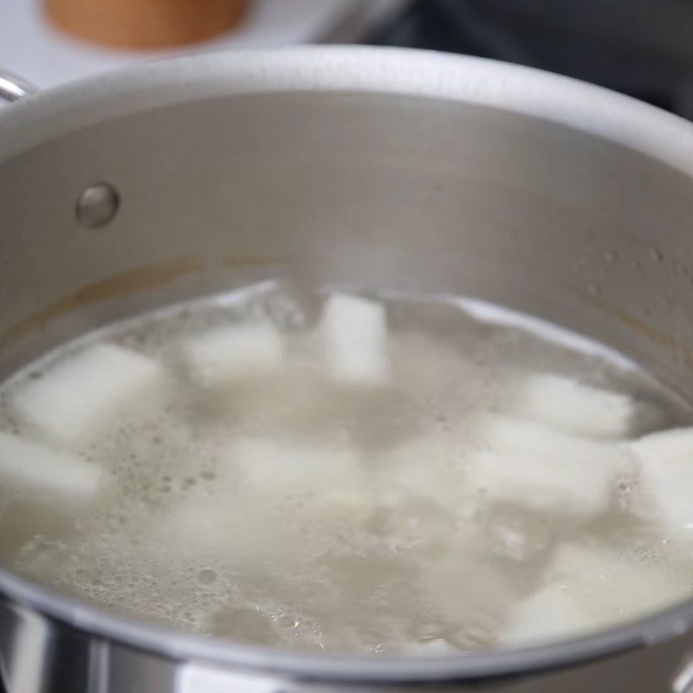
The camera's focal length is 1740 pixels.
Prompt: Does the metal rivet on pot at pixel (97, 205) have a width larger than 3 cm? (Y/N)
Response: N

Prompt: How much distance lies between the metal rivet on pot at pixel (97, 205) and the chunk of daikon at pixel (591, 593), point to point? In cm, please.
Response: 16.4

